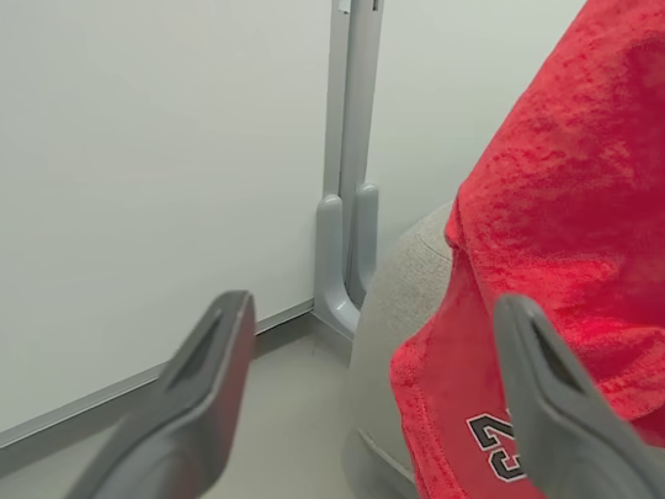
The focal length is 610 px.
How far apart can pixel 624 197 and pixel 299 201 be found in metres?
0.591

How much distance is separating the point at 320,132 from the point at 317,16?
138 millimetres

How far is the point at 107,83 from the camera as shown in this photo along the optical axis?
0.567 meters

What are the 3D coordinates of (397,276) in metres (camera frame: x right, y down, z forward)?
(0.060, 0.025, 0.544)

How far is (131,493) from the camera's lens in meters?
0.068

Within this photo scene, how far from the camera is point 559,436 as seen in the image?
81 millimetres

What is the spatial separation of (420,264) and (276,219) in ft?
0.972

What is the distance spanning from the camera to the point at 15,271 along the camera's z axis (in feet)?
1.897

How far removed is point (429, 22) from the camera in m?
0.819

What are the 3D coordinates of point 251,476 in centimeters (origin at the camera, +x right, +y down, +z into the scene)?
(-9.4, 26.6, 69.2)

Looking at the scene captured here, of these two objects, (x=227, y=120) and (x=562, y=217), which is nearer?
(x=562, y=217)

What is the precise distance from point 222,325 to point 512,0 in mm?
953

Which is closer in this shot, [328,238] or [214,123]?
[214,123]

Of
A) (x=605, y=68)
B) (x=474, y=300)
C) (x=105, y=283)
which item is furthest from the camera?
(x=105, y=283)

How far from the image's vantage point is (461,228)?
0.261 metres

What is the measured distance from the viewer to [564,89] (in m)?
0.221

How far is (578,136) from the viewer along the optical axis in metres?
0.220

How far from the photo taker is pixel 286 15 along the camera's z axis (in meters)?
0.669

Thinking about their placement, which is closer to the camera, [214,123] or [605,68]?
[605,68]

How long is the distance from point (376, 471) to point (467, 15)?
25.16 inches

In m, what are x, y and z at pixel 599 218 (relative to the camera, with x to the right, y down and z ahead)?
(0.104, -0.012, 0.227)

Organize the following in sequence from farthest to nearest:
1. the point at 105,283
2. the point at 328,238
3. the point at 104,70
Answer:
the point at 328,238, the point at 105,283, the point at 104,70

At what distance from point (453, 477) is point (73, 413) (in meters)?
0.524
